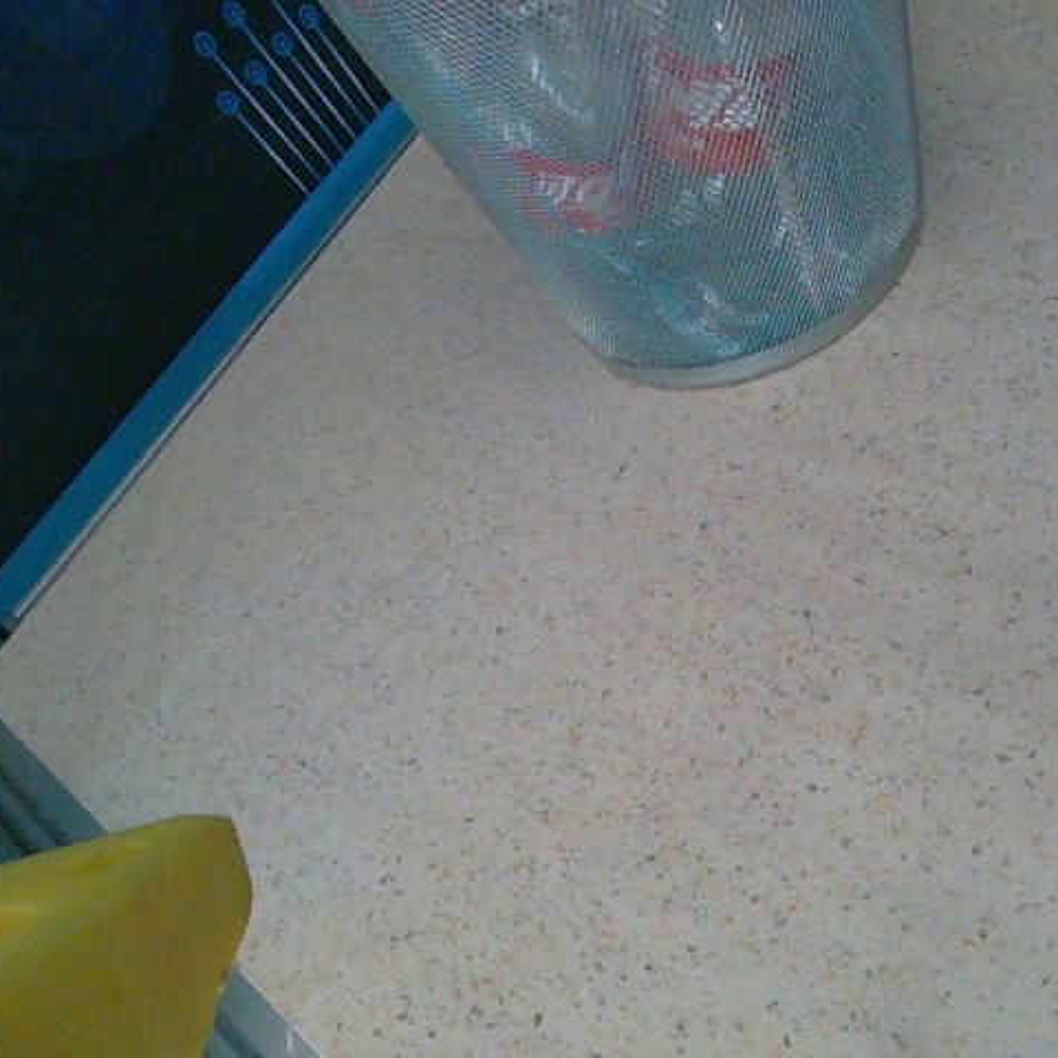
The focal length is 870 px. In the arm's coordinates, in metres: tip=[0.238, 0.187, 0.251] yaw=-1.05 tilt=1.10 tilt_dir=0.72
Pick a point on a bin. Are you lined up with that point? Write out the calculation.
Bin: at (695, 166)
Where the gripper would land if lowered vertically: (941, 1035)
Error right in the picture ≈ -0.026 m
Error up in the picture ≈ 0.294 m
Picture right, in the arm's axes = (cos(yaw), sin(yaw)) = (cos(-1.05), sin(-1.05)) = (0.498, -0.867)
Picture up, in the arm's axes = (-sin(yaw), cos(yaw)) = (0.867, 0.498)
Move = error right × picture right + error up × picture up = -0.026 × (0.498, -0.867) + 0.294 × (0.867, 0.498) = (0.242, 0.169) m
Target = tip + move = (0.238, 0.187) + (0.242, 0.169) = (0.480, 0.356) m
Length of the move = √(0.242² + 0.169²) = 0.295 m
Lined up (within 0.02 m)? 0.295 ≥ 0.02, so no
